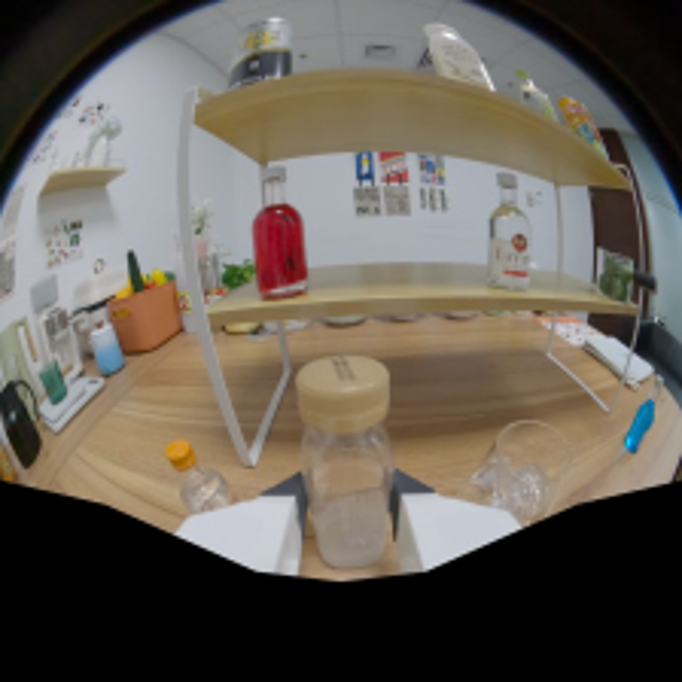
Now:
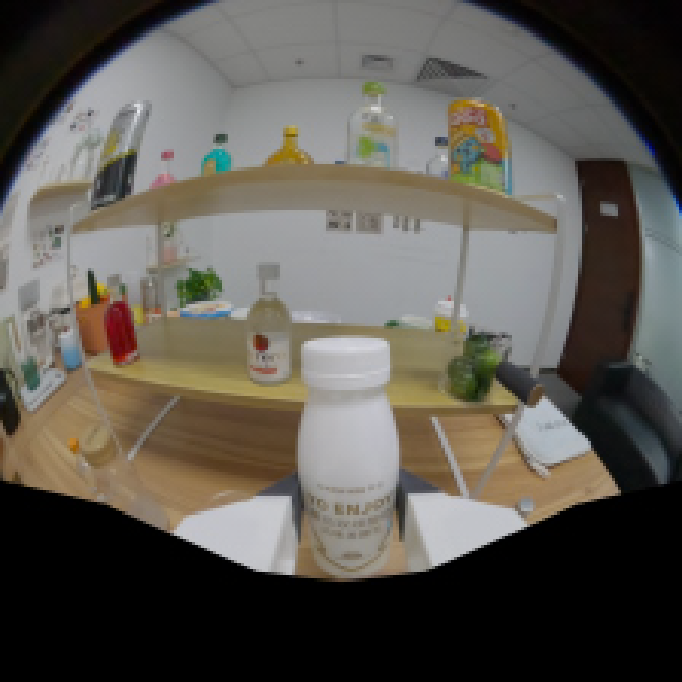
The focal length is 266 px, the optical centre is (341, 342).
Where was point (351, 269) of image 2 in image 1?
[385, 252]
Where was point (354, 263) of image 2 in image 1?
[387, 246]
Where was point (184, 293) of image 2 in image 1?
[223, 286]
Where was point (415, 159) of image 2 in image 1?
hidden
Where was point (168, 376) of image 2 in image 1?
[398, 293]
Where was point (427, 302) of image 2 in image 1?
hidden
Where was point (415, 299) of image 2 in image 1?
hidden
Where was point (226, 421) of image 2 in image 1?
hidden
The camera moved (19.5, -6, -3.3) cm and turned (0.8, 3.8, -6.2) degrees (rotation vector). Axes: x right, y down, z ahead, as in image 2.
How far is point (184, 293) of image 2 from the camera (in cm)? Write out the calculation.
Same point in image 1: (223, 286)
Lens distortion: too large to triangulate
Depth by eye ≈ 128.4 cm
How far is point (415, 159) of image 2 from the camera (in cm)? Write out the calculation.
Same point in image 1: hidden, so can't triangulate
Depth by eye ≈ 162.1 cm
